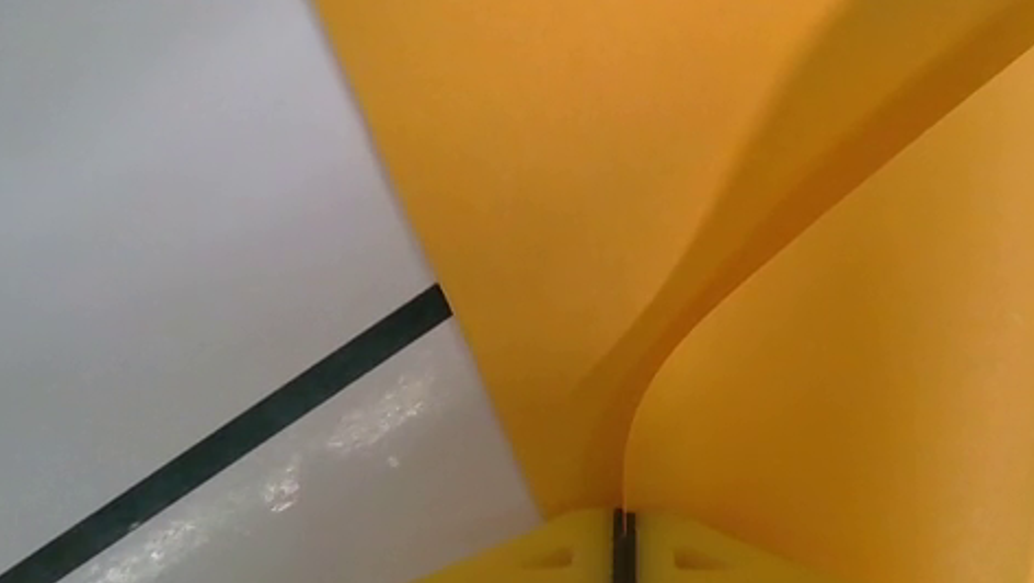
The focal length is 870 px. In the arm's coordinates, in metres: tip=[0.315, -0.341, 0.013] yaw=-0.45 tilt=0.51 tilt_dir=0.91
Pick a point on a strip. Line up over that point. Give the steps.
Strip: at (421, 314)
Spot straight below the gripper: (622, 542)
Offset right in the image ≈ -0.022 m
Offset up in the image ≈ 0.026 m
Image right, in the arm's axes = (cos(yaw), sin(yaw)) = (cos(-0.45), sin(-0.45)) = (0.900, -0.435)
Image up, in the arm's axes = (-sin(yaw), cos(yaw)) = (0.435, 0.900)
Move = offset right × image right + offset up × image up = -0.022 × (0.900, -0.435) + 0.026 × (0.435, 0.900) = (-0.008, 0.033) m
Target = tip + move = (0.315, -0.341) + (-0.008, 0.033) = (0.307, -0.308) m
Length of the move = √((-0.008)² + 0.033²) = 0.034 m
Already lined up (within 0.02 m)? 0.034 ≥ 0.02, so no
